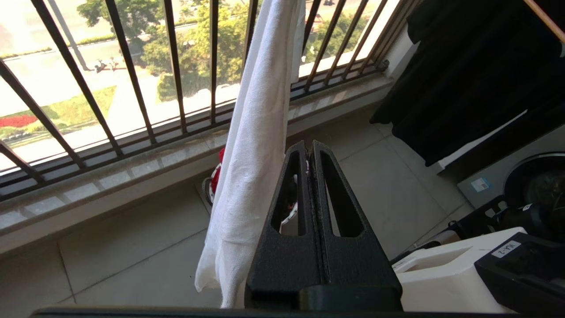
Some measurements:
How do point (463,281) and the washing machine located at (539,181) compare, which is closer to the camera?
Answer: point (463,281)
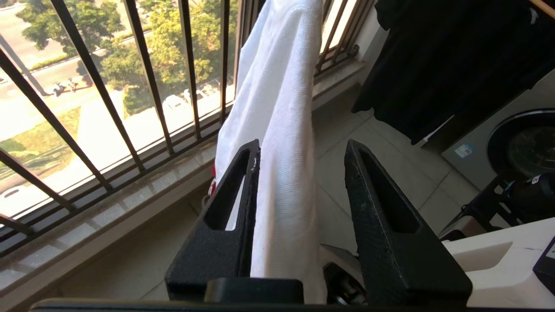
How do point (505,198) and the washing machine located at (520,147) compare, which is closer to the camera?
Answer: point (505,198)
